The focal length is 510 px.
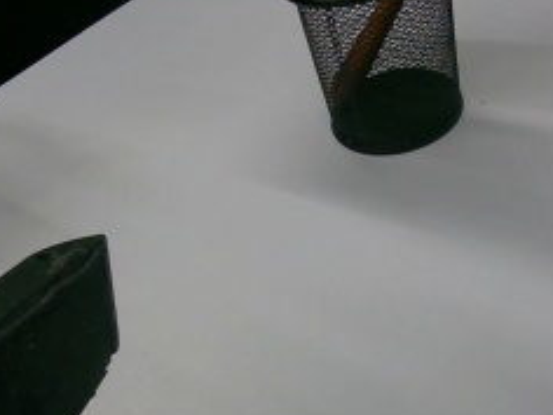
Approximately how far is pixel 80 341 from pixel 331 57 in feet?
0.717

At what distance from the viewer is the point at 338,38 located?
25.1 cm

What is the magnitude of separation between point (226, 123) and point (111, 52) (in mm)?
238

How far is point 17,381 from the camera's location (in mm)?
65

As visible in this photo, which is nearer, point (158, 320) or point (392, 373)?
point (392, 373)

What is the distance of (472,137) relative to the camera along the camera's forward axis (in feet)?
0.930

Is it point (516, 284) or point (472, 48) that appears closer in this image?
point (516, 284)

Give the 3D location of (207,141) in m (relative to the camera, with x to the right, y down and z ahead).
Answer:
(-0.048, -0.047, 0.369)

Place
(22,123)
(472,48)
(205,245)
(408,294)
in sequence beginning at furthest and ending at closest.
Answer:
(22,123), (472,48), (205,245), (408,294)

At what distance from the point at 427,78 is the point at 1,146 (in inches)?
15.13

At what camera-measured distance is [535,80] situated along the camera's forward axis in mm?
299

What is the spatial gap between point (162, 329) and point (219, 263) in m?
0.045

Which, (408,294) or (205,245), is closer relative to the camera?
(408,294)

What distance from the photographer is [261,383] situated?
219 millimetres

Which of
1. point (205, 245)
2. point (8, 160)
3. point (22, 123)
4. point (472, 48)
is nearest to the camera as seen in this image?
point (205, 245)

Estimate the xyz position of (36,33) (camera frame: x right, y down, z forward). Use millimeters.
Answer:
(-550, -399, 1222)

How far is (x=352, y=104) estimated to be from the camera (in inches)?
11.02

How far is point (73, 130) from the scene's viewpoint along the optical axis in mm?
450

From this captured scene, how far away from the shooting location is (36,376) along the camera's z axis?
69 mm

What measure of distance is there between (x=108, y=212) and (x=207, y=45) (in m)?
0.214

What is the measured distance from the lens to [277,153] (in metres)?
0.332

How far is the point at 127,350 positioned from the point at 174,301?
33mm

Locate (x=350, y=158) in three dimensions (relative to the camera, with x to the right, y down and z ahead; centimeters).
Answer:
(4.5, -3.0, 30.5)
